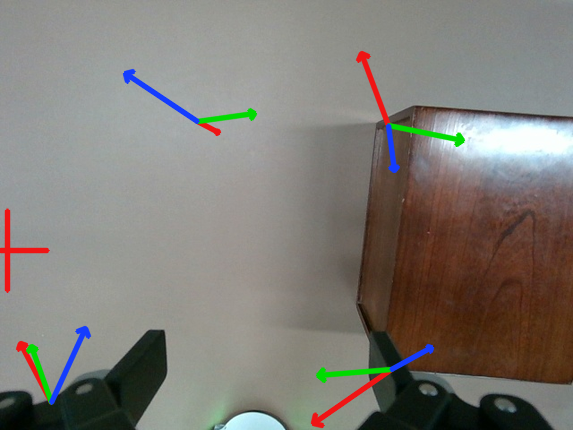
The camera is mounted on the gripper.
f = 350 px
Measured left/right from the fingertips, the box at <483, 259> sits 256 millimeters right.
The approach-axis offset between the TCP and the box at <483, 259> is 272 millimeters.
